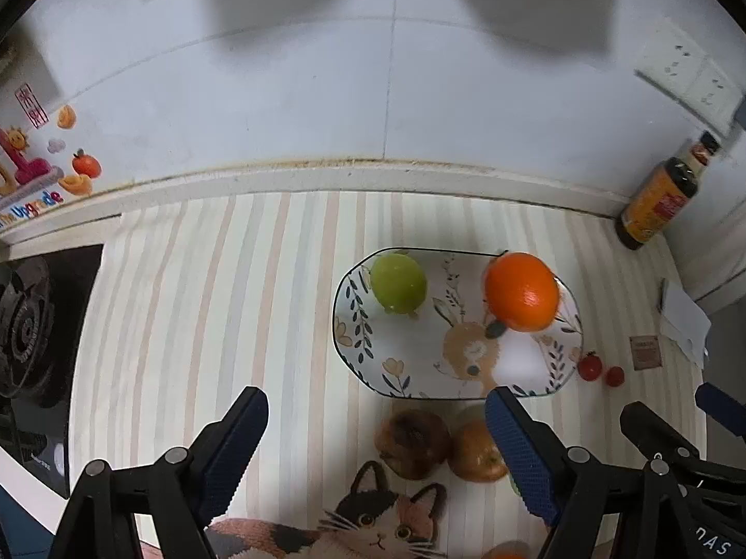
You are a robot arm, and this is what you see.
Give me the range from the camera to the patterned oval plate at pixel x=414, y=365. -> 0.305 m
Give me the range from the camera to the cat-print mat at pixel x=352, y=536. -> 0.246 m
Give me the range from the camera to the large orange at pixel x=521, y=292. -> 0.271 m
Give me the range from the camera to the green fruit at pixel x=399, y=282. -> 0.287 m
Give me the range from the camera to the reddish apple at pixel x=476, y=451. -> 0.230 m
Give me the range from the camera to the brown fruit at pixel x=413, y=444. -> 0.233 m
